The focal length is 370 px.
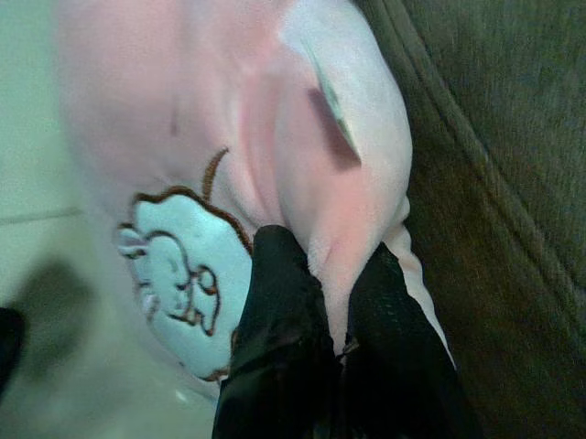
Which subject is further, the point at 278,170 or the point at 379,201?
the point at 278,170

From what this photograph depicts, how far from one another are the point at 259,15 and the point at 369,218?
2.79 inches

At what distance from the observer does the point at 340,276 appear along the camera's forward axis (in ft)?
0.220

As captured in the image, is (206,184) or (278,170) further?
(206,184)

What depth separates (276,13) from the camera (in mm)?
102

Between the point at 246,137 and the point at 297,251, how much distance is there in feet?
0.156

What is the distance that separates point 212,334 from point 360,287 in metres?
0.087

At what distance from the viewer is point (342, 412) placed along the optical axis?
0.197ft

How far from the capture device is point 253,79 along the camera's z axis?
10.5 cm

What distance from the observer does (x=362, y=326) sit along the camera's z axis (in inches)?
2.42

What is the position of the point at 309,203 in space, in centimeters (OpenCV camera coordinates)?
(0.3, -0.3, 7.8)

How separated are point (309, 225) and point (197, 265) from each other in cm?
7.0

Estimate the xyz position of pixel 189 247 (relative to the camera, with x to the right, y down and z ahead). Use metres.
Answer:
(-0.037, 0.011, 0.133)

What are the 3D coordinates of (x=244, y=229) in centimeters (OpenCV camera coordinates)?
(-1.5, 0.4, 11.3)

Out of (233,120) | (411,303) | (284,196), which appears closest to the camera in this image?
(411,303)

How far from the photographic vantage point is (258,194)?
4.07 inches

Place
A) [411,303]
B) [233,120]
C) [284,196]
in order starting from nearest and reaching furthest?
[411,303]
[284,196]
[233,120]

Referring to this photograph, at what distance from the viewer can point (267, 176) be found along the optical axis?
99 millimetres

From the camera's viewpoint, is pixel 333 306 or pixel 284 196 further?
pixel 284 196

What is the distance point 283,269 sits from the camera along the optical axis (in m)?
0.069

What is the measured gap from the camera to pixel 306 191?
80 mm
